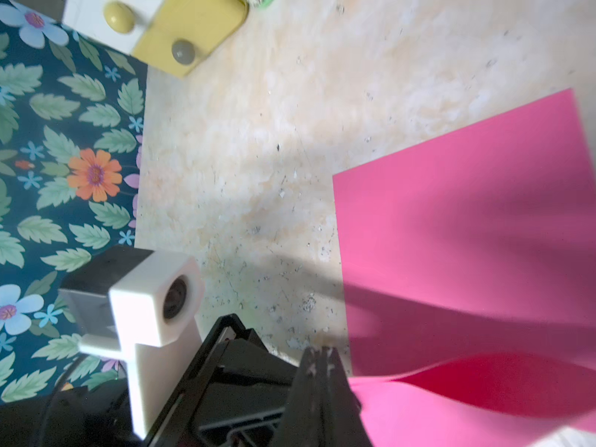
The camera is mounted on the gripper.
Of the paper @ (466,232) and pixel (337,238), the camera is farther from pixel (337,238).
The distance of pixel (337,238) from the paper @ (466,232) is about nine centimetres.
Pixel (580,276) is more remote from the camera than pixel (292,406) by four centimetres.
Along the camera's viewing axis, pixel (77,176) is fifty-five centimetres out.
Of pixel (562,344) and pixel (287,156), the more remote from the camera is pixel (287,156).
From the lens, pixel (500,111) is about thirteen centimetres away.
